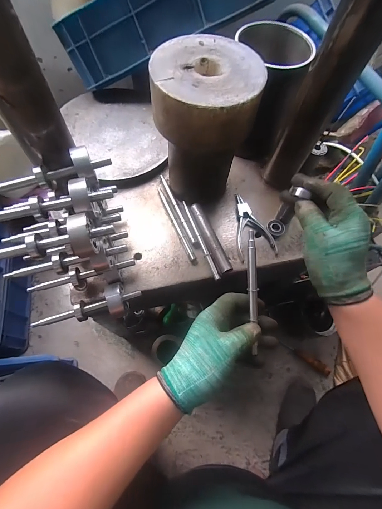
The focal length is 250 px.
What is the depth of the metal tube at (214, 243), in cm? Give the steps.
Endpoints: (194, 204), (226, 272)
Actual size ~ 13.5 cm
Size in the image = sqrt((226 - 194)**2 + (272 - 204)**2) = 75 px
Depth = focal length * actual size / size in the image = 250 * 13.5 / 75 = 45.0 cm
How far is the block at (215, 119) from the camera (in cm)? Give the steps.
Endpoints: (208, 34), (208, 203)
Actual size ~ 27.4 cm
Size in the image = 203 - 34 = 169 px
Depth = focal length * actual size / size in the image = 250 * 27.4 / 169 = 40.5 cm
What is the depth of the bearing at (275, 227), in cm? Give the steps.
Endpoints: (267, 228), (285, 228)
Actual size ~ 3.4 cm
Size in the image = 285 - 267 = 18 px
Depth = focal length * actual size / size in the image = 250 * 3.4 / 18 = 47.2 cm
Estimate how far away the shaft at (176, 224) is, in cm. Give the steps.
Endpoints: (158, 187), (195, 263)
Actual size ~ 15.7 cm
Size in the image = sqrt((195 - 158)**2 + (263 - 187)**2) = 85 px
Depth = focal length * actual size / size in the image = 250 * 15.7 / 85 = 46.2 cm
